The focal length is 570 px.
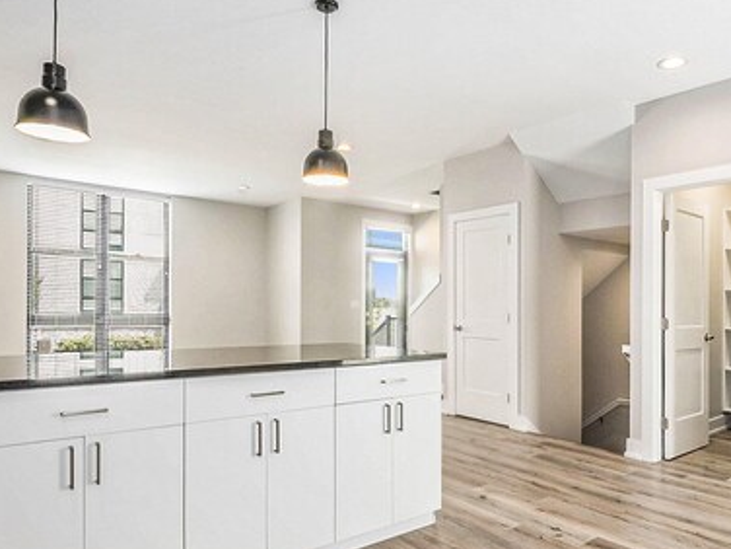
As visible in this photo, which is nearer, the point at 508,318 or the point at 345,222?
the point at 508,318

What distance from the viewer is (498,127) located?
485cm

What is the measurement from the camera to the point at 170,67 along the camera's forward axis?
384 cm

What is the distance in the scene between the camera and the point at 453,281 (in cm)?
586

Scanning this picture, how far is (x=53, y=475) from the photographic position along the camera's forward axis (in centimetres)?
194

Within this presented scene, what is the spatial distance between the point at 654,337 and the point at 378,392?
2.43 m

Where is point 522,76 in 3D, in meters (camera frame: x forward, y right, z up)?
(3.74, 1.05, 1.29)

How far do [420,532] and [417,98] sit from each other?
2.96 m

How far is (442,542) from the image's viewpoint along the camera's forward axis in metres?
2.70

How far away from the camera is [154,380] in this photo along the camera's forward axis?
2118 millimetres

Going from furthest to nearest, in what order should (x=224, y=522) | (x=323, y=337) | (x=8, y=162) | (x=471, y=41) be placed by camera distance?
1. (x=323, y=337)
2. (x=8, y=162)
3. (x=471, y=41)
4. (x=224, y=522)

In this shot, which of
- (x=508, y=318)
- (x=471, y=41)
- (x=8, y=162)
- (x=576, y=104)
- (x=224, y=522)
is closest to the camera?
(x=224, y=522)

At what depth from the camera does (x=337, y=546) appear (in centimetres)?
260

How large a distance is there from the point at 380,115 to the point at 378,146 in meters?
0.90

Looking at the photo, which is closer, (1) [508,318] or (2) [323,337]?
(1) [508,318]

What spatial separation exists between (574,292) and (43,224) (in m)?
6.18

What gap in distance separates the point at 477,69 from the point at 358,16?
96 cm

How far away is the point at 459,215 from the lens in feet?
19.1

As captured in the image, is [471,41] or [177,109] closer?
[471,41]

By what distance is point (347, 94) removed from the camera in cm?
420

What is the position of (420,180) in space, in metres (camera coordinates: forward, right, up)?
(6.91, 0.70, 1.13)

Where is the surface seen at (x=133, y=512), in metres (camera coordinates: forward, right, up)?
(2.07, -0.81, -0.85)

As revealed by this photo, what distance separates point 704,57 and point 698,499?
8.69 ft
